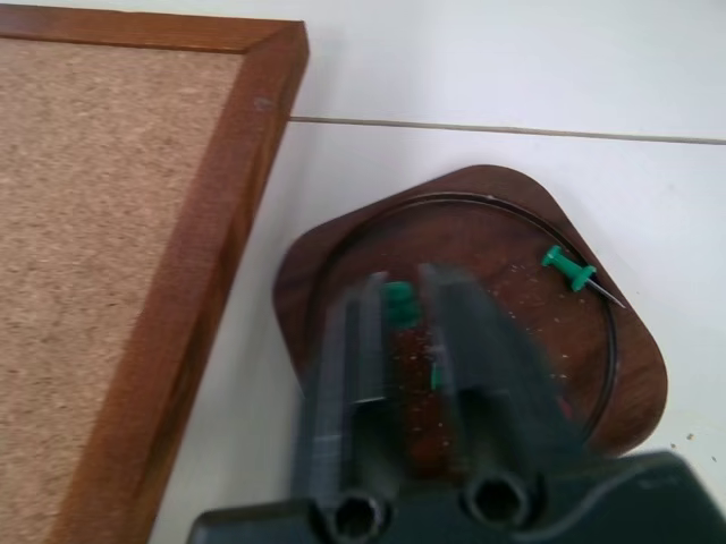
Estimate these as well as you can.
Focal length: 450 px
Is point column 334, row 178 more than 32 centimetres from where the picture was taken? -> No.
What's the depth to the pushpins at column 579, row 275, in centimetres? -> Roughly 13.1 centimetres.
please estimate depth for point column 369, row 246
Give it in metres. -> Roughly 0.137 metres.
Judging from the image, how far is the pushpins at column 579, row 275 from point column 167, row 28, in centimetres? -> Roughly 17.1 centimetres.
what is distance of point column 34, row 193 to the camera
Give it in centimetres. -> Roughly 13.9 centimetres.
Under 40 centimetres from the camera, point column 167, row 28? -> Yes.
